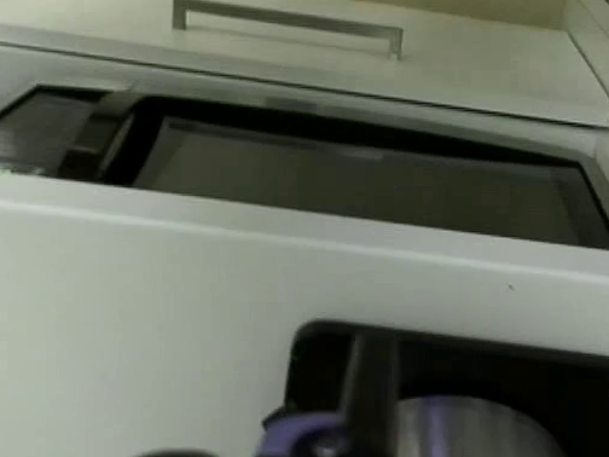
the point at 253,408 depth estimate	54.9 centimeters
the carafe at pixel 493,455 depth estimate	48.6 centimeters
the point at 451,295 depth estimate	49.8 centimeters
the point at 528,237 depth estimate	68.2 centimeters
the point at 562,333 depth estimate	50.1 centimeters
the point at 520,340 depth estimate	50.6 centimeters
